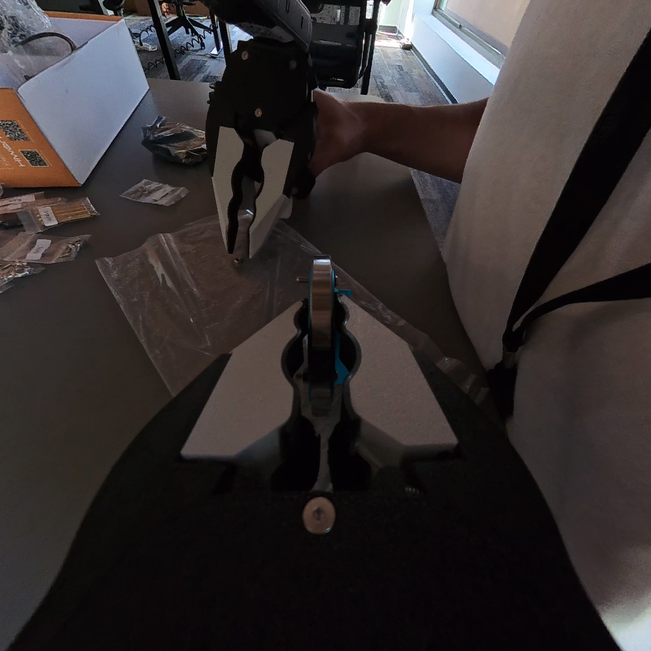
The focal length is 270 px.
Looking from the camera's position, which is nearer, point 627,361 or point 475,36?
point 627,361

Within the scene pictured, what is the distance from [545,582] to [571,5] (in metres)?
0.256

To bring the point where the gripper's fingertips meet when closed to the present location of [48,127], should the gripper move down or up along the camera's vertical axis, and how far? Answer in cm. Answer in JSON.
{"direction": "up", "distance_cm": 17.9}

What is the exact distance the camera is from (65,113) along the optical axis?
29.2 centimetres

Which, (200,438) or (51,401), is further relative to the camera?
(51,401)

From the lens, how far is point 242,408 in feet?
0.245

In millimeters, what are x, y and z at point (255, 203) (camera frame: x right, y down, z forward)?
(-60, -105, 236)

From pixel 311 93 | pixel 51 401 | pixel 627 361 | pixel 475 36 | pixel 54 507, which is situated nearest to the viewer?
pixel 627 361

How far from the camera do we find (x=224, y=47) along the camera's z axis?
1983 millimetres

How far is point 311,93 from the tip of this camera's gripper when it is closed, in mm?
185

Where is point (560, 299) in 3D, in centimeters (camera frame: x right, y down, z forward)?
(12.6, -1.4, 14.6)

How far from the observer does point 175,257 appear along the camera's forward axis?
259 mm

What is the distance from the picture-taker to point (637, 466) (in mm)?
124

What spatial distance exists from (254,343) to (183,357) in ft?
0.431

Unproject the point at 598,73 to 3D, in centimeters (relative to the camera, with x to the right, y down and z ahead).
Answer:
(13.2, -12.2, 13.2)

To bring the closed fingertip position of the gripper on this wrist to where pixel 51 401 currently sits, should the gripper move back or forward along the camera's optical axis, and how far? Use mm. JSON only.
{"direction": "forward", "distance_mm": 26}

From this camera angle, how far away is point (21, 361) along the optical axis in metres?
0.192

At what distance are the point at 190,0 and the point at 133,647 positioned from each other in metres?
4.865

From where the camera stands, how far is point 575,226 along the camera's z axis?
141mm

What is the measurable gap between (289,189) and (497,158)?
0.520ft

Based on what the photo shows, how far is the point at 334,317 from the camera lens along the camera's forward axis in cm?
12.9

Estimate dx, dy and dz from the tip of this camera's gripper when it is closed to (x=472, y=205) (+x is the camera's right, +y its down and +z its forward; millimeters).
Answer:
(122, -85, 75)

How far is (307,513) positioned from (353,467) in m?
0.132

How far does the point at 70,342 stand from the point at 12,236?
15.5cm

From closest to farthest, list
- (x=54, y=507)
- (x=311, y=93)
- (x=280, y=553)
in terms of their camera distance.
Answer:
(x=280, y=553)
(x=54, y=507)
(x=311, y=93)

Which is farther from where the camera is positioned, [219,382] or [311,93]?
[311,93]

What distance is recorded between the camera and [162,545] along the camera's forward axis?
0.151 feet
